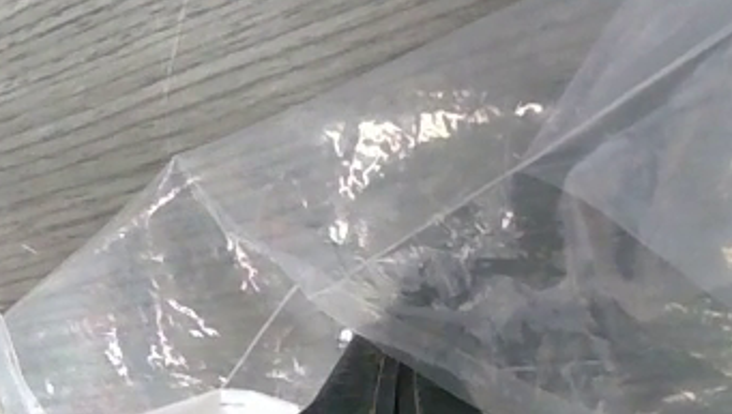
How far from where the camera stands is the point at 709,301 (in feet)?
0.390

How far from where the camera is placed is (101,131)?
16.3 cm

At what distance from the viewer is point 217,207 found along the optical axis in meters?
0.156

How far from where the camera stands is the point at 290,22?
13.8 cm

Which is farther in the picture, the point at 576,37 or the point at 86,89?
the point at 86,89

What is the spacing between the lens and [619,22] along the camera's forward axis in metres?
0.115

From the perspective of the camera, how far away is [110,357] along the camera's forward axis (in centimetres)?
17.9

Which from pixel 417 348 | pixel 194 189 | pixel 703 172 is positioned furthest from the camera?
pixel 194 189

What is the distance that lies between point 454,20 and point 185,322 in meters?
0.076

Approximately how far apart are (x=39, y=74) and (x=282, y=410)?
0.072 meters

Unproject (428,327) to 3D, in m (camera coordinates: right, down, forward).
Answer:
(0.009, 0.018, 0.138)

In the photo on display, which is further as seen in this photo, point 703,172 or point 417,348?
point 417,348

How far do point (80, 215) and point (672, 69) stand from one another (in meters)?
0.109

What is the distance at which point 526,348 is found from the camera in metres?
0.132

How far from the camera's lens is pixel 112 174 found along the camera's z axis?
16.5 centimetres

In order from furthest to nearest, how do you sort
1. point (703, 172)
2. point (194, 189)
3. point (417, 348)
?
point (194, 189) → point (417, 348) → point (703, 172)

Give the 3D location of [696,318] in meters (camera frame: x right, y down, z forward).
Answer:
(0.044, 0.015, 0.121)

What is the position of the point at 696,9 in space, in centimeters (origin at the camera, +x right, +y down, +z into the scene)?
(4.0, -2.4, 11.0)

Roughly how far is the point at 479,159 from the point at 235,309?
5.6cm

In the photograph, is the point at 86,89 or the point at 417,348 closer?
the point at 417,348

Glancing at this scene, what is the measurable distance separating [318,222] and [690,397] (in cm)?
6.1

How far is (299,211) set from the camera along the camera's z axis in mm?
148

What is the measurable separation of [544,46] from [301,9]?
1.45 inches
